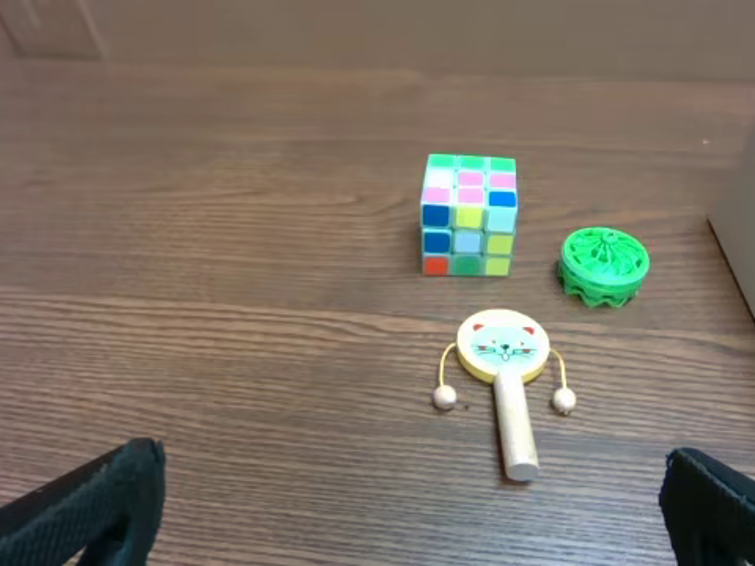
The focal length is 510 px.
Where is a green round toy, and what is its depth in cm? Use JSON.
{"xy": [606, 258], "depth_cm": 31.1}
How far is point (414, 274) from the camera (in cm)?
33.6
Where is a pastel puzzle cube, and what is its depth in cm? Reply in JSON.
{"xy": [469, 203], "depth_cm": 29.6}
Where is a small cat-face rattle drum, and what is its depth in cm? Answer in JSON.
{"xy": [504, 348], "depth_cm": 27.9}
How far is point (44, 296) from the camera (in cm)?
32.4
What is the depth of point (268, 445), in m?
0.250
